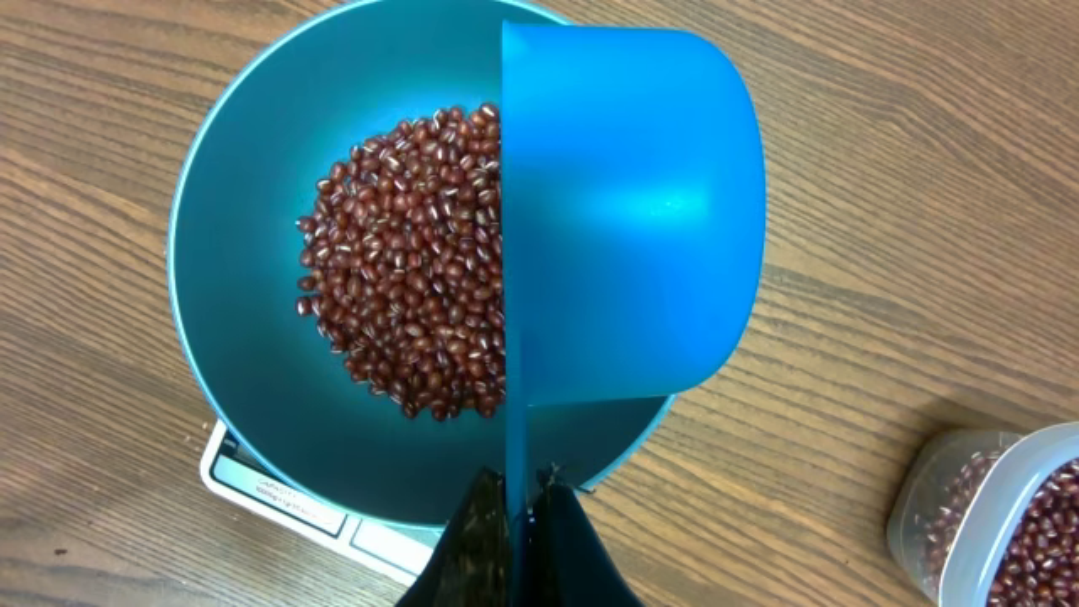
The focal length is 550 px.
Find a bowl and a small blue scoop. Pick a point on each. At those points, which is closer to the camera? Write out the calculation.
Bowl: at (388, 59), depth ≈ 18.9 cm
Small blue scoop: at (634, 154), depth ≈ 9.4 cm
Compare the depths: 9.4 < 18.9
Closer to the camera: small blue scoop
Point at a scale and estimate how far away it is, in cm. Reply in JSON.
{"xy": [391, 548], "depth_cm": 25.8}
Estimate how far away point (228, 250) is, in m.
0.184
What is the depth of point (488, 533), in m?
0.068
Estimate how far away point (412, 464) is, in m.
0.199
